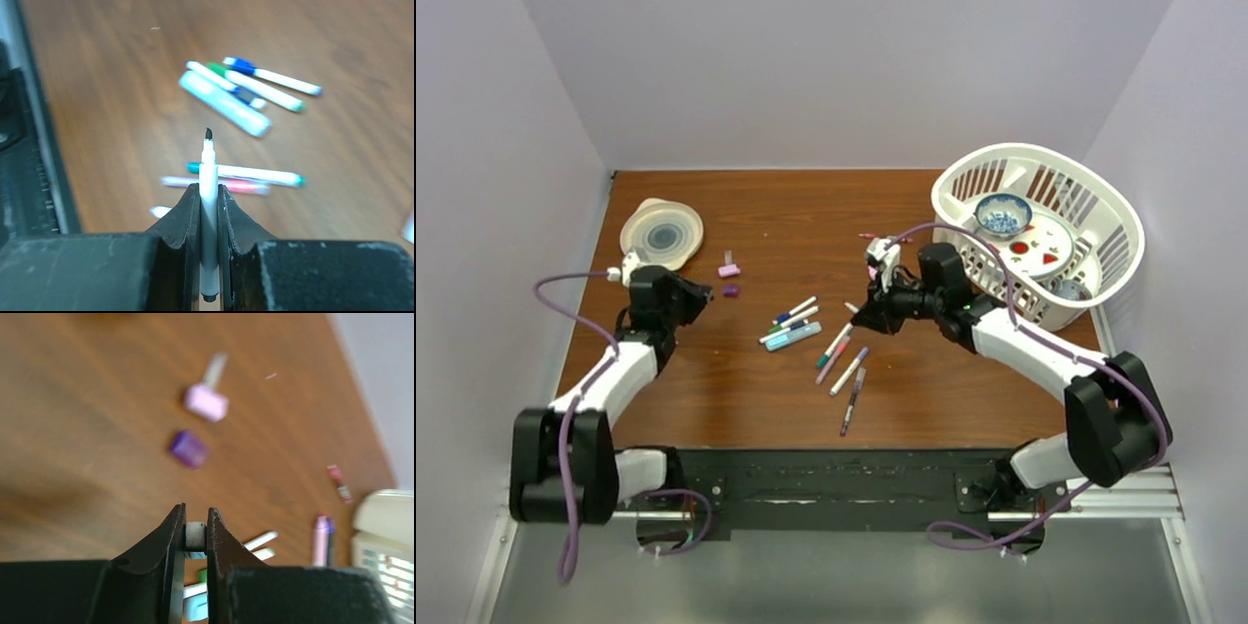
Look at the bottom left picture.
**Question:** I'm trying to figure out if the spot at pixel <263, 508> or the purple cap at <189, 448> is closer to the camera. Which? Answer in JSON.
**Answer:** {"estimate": "purple cap at <189, 448>"}

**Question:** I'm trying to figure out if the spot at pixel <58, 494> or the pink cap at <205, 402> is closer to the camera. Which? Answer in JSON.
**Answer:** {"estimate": "spot at pixel <58, 494>"}

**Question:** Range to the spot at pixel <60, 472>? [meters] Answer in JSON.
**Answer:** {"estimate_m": 0.177}

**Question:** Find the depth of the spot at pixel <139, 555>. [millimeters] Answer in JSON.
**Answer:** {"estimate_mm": 79}

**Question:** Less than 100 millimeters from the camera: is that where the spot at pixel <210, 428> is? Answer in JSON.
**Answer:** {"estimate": false}

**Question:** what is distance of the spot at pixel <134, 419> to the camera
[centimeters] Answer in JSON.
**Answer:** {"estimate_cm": 21.1}

